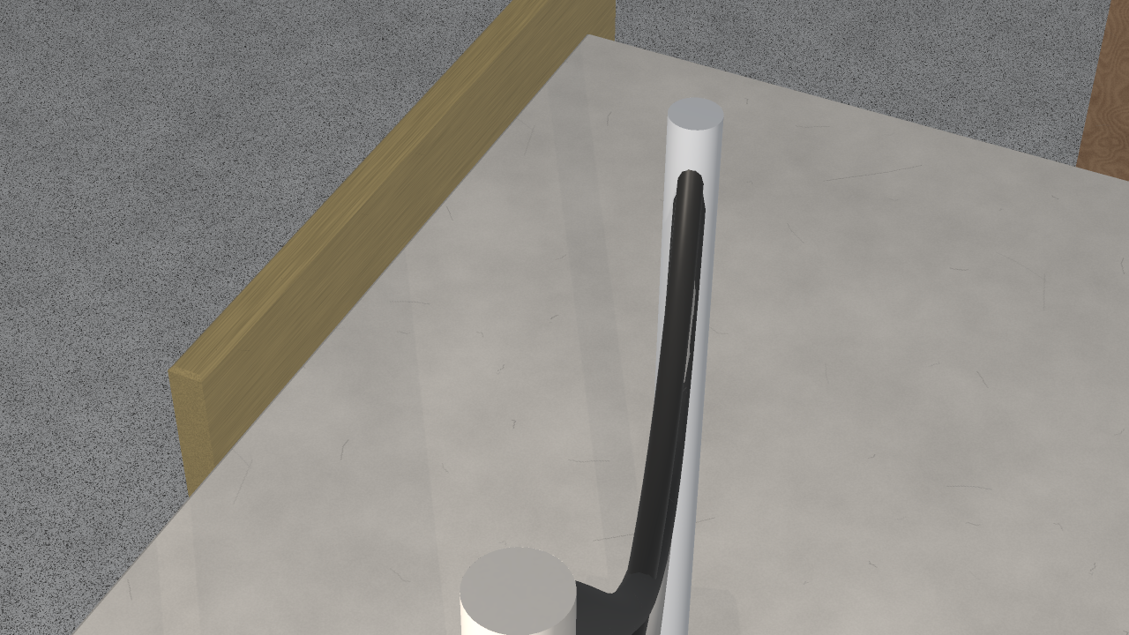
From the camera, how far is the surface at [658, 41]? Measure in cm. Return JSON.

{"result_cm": 259.8}

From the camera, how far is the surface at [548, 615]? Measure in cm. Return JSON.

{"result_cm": 21.0}

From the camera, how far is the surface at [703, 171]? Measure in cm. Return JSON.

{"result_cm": 52.2}

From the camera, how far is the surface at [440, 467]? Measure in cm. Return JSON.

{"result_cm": 82.7}

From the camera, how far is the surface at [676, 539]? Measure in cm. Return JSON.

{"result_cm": 61.3}

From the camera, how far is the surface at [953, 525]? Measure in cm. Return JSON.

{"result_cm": 80.5}

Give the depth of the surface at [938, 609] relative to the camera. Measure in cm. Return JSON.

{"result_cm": 77.2}

